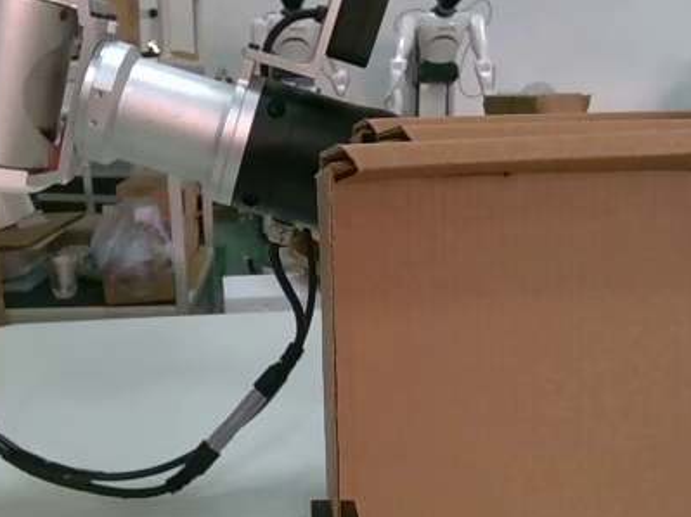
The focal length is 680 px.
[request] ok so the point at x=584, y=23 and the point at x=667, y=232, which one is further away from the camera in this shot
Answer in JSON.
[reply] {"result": "point at x=584, y=23"}
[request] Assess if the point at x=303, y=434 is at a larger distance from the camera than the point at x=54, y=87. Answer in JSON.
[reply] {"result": true}
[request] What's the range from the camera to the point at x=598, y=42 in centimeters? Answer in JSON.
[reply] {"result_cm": 426.2}
